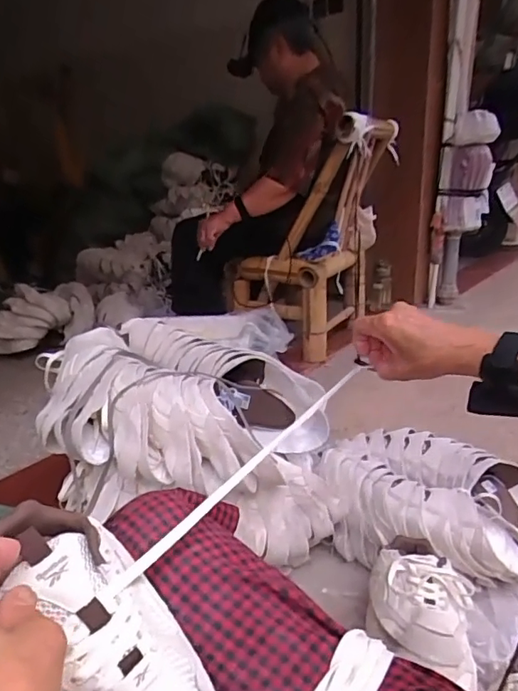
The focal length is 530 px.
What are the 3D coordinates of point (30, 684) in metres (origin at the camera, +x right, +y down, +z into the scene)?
(-0.088, 0.131, 0.195)

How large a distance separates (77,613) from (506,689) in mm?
602

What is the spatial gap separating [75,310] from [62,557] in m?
1.684

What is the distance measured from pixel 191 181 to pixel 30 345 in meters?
1.068

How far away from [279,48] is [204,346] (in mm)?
987

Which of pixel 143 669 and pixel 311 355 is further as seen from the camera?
pixel 311 355

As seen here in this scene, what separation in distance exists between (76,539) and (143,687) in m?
0.103

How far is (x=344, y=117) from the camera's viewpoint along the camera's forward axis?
1.407m

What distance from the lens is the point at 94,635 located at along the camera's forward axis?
0.313m

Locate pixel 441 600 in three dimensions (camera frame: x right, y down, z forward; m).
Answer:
(0.250, 0.350, 0.696)

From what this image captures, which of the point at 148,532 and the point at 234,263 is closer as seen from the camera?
the point at 148,532

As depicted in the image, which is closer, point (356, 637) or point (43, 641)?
point (43, 641)

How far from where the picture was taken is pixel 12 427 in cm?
135.2

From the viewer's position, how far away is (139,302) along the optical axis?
6.821 feet

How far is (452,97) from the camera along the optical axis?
79.76 inches

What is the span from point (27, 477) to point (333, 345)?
1068 mm

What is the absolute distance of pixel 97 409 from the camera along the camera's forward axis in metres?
0.754

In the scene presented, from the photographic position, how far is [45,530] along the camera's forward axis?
14.67 inches

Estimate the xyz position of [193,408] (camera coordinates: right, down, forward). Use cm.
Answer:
(-9.4, 9.0, 74.6)

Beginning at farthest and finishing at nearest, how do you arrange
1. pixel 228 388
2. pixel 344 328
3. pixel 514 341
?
pixel 344 328
pixel 228 388
pixel 514 341

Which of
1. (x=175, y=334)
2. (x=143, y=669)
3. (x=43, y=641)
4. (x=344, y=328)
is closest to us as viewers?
(x=43, y=641)

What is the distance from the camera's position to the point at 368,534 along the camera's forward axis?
2.949ft

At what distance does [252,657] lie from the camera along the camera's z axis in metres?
0.360
